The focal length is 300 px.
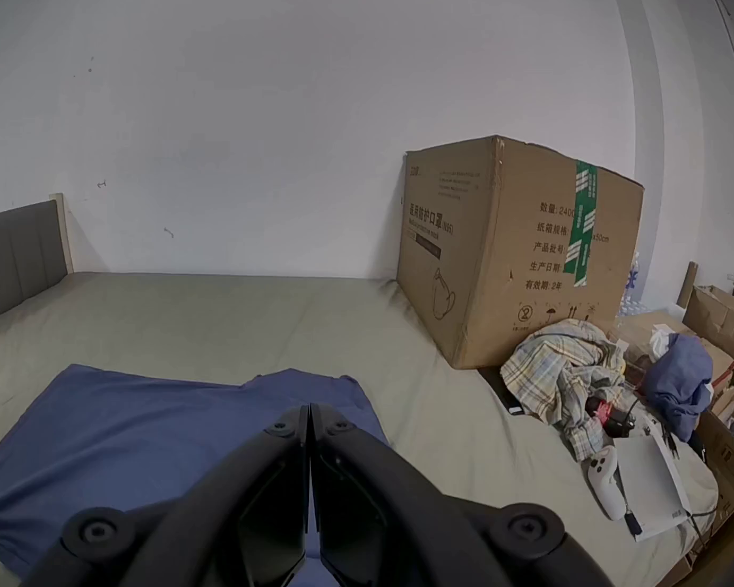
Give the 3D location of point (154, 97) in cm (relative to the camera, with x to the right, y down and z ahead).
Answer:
(-79.0, -76.4, 79.2)

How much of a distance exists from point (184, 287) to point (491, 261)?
3.226ft

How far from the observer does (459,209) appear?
65.8 centimetres

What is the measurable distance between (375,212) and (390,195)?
8.7 centimetres

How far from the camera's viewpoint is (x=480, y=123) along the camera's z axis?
100.8 cm

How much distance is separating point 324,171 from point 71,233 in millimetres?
1186

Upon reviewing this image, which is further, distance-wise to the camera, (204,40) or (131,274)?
(131,274)

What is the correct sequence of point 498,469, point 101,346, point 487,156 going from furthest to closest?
point 101,346
point 487,156
point 498,469

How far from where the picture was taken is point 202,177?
0.955 meters

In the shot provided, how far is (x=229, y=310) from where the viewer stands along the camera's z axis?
2.756 feet

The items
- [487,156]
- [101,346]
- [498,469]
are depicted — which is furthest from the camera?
[101,346]

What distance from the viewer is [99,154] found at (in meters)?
0.809

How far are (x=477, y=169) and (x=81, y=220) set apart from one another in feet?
4.925

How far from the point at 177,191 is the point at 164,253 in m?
0.268

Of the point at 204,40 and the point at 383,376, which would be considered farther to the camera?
the point at 204,40

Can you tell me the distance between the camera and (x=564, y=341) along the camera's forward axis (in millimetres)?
539

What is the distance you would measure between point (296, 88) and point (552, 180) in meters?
0.883

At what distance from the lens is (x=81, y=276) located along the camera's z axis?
919mm

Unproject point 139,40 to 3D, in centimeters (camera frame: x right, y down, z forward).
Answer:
(-86.9, -103.5, 67.1)

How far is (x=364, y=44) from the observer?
853 mm

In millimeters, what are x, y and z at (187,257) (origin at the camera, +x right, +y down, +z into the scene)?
(-721, -141, 1060)

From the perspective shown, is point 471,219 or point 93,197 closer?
point 471,219

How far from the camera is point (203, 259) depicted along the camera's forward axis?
1074 millimetres
